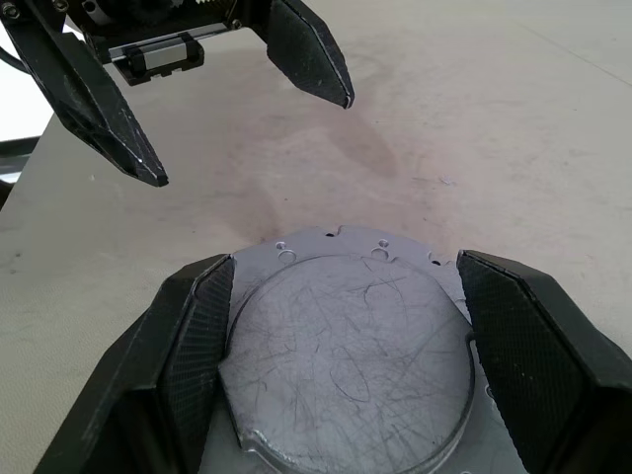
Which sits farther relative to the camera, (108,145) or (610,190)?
(610,190)

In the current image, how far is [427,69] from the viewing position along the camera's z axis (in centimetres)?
27.9

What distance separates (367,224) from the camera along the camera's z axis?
0.571 ft

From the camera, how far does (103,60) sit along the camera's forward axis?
0.500 feet

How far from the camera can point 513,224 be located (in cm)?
16.8

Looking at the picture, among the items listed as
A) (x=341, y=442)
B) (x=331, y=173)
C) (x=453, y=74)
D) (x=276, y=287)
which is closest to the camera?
(x=341, y=442)

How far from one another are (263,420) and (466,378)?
0.042 metres

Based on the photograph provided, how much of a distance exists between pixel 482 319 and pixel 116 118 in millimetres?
107

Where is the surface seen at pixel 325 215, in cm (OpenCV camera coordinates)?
(0.6, -1.0, 17.9)

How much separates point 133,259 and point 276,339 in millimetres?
106

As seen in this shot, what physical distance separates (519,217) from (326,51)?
108mm

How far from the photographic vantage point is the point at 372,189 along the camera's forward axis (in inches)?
7.49

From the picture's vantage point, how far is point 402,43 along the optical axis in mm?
314

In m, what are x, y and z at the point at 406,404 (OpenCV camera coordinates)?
(0.018, 0.032, 0.074)

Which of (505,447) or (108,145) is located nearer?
(505,447)

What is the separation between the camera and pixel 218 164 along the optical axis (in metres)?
0.211

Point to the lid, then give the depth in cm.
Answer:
(346, 370), 7.9 cm

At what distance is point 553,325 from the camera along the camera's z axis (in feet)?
0.207
